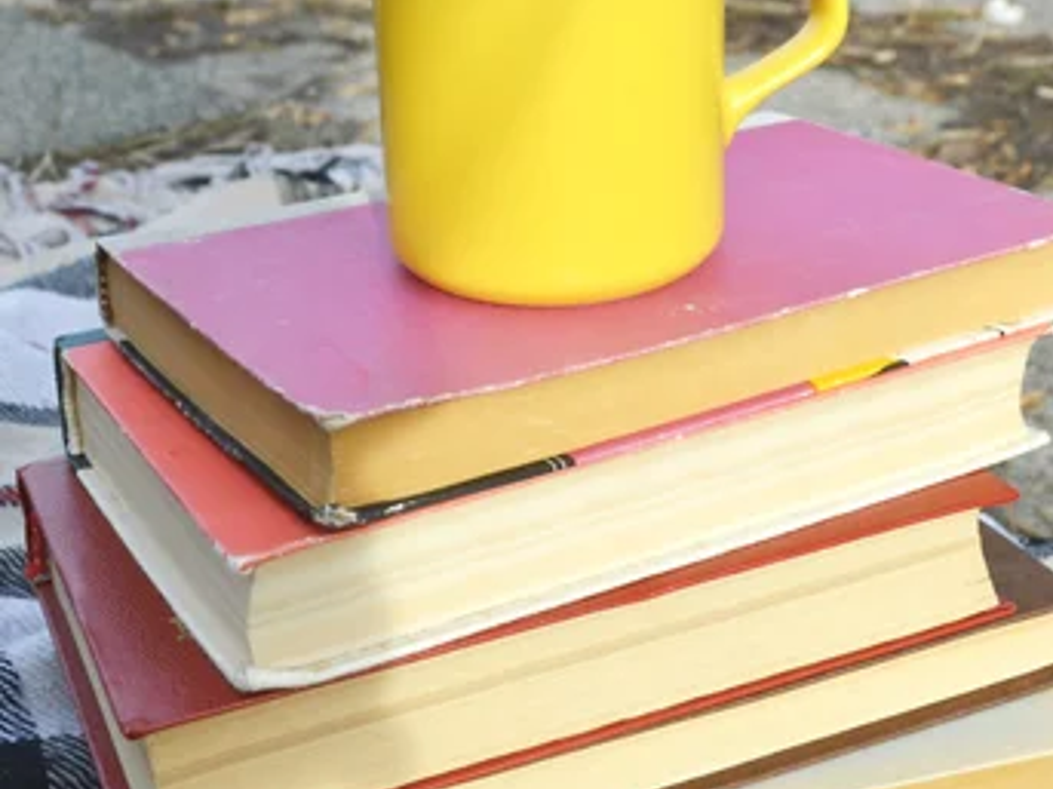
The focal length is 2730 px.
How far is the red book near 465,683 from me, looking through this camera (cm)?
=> About 54.1 cm.
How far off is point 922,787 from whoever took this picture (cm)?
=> About 58.3 cm.
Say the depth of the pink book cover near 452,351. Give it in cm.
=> About 53.6 cm.
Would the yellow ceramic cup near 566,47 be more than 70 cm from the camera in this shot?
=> No.
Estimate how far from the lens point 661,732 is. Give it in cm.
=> About 56.4 cm.
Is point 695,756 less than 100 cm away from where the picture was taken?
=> Yes.
